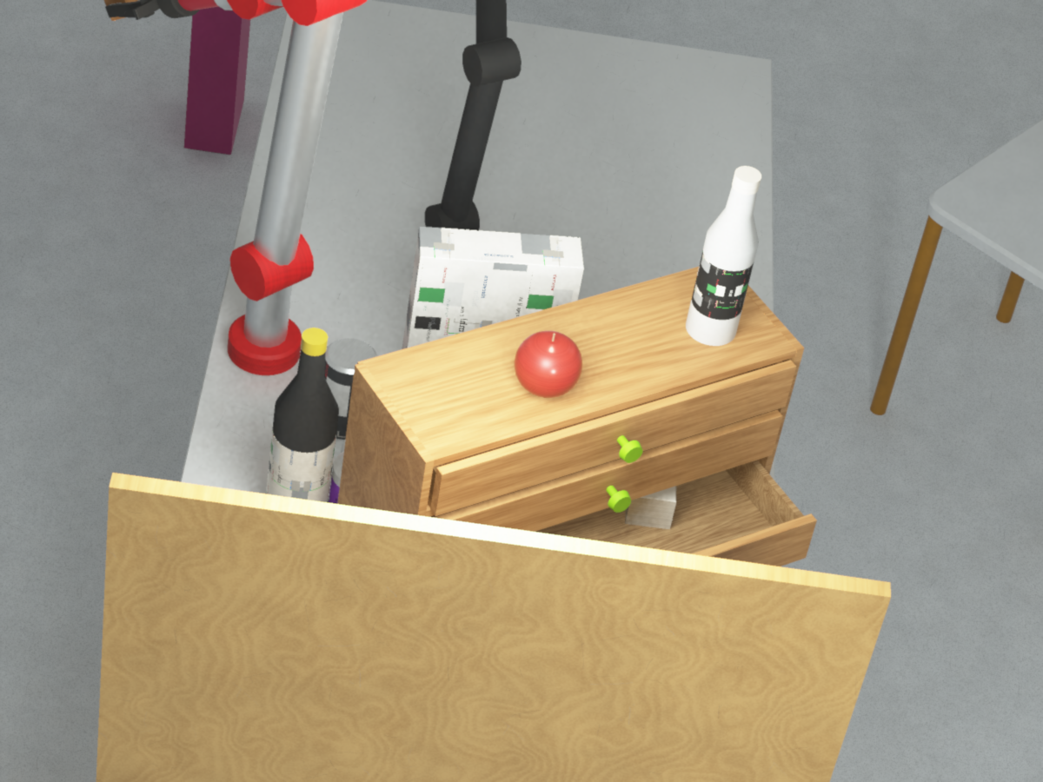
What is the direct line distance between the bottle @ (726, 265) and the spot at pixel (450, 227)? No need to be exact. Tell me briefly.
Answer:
2 feet
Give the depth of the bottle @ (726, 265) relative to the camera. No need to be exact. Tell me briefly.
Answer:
Estimated at 10 feet.
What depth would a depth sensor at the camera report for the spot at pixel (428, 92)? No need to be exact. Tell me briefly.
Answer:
Roughly 13 feet from the viewpoint.
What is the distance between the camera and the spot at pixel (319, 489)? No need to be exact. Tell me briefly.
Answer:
Roughly 11 feet from the viewpoint.
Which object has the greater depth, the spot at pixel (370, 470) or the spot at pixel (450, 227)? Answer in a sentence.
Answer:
The spot at pixel (450, 227) is farther.
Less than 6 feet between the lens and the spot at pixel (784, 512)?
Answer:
No.
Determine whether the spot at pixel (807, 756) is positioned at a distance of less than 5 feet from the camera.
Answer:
No.
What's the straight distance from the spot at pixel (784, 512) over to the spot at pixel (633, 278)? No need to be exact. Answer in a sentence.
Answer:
They're about 2 feet apart.
